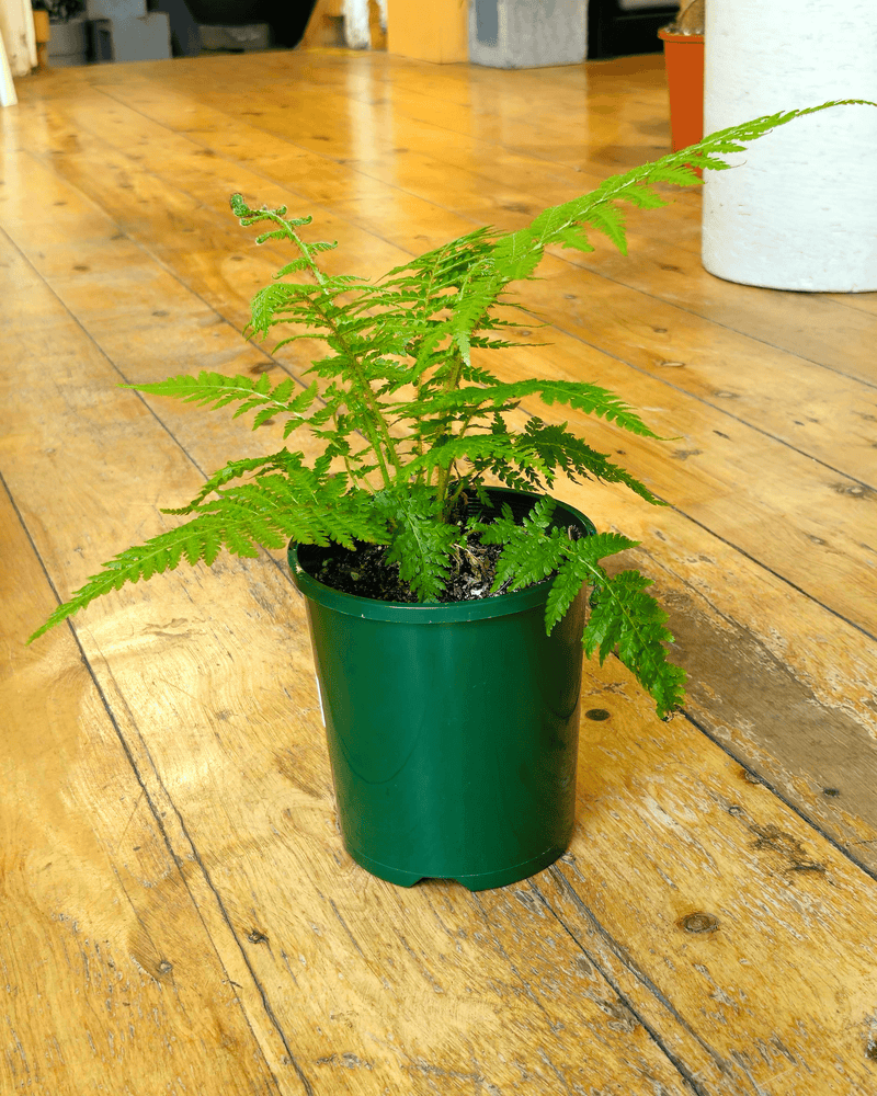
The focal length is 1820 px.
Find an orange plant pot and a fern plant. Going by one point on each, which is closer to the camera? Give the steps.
Orange plant pot: at (684, 87), depth ≈ 239.7 cm
Fern plant: at (430, 422), depth ≈ 85.2 cm
Compare the depths: 85.2 < 239.7
Closer: fern plant
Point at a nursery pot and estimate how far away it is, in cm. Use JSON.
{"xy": [450, 725], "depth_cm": 85.5}
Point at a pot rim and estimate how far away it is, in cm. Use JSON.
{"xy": [433, 607], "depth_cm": 82.1}
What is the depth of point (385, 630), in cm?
83.6
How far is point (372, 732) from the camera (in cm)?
87.1
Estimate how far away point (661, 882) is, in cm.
90.3
